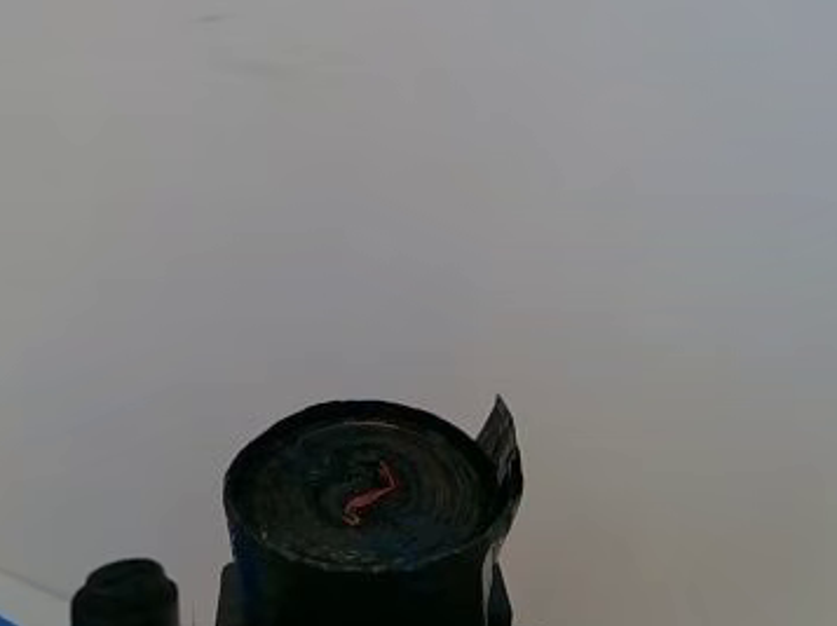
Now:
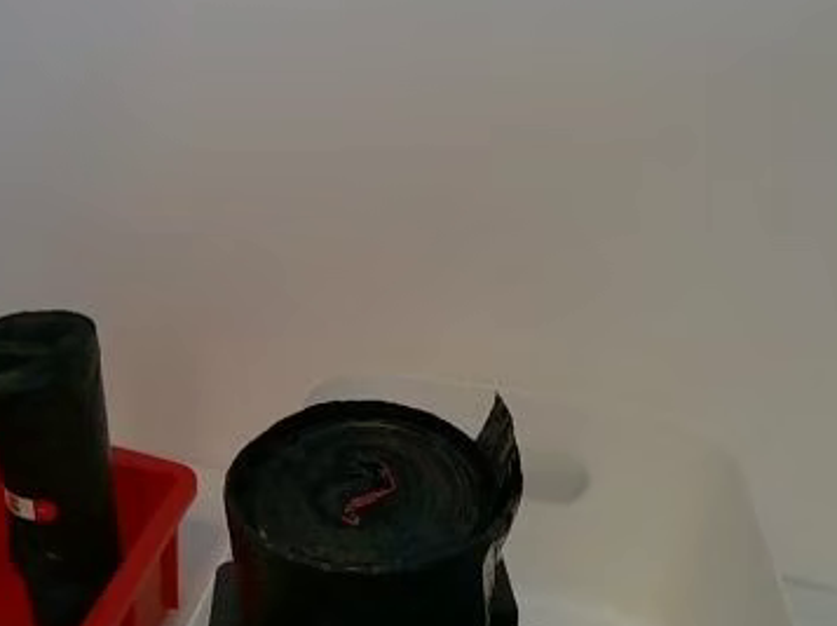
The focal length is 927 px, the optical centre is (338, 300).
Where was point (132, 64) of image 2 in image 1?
[468, 335]
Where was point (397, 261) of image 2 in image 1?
[760, 593]
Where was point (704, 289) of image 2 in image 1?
out of view
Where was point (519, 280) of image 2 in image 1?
out of view
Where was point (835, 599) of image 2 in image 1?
out of view
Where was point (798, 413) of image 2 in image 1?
out of view
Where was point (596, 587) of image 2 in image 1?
out of view
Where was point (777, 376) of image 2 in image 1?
out of view
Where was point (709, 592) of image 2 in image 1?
out of view
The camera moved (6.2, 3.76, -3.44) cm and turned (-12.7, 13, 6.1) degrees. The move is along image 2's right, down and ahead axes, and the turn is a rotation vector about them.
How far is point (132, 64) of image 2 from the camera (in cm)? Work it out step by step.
Same point in image 1: (468, 335)
Lens distortion: small
Corrected for the turn = (468, 335) rotated by (12.7, -13, -6.1) degrees = (248, 125)
Parallax in x = 248 - 132 = 116 px
Pixels from centre = 248 - 338 = -90 px
Depth = (focal length * move right - pixels from centre * move ahead) / parallax = (927 * 6.2 - (-90) * (-3.44)) / 116 = (5747.4 - 309.6) / 116 = 5437.8 / 116 = 46.9 cm
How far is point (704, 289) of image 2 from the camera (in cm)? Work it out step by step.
Same point in image 1: out of view, so can't triangulate
Depth by eye ~ 43.6 cm
